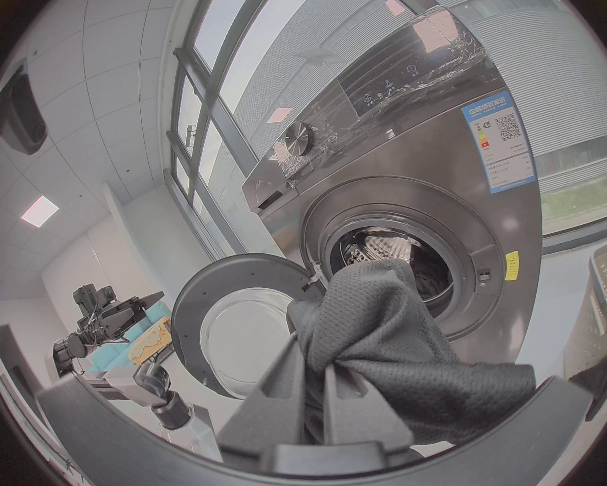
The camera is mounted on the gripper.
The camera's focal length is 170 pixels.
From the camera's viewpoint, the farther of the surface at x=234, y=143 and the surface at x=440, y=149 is the surface at x=234, y=143.
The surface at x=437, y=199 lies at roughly 19.8cm from the camera.
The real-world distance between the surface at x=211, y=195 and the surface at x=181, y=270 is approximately 182.7cm.
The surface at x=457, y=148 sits 14.5cm from the camera.
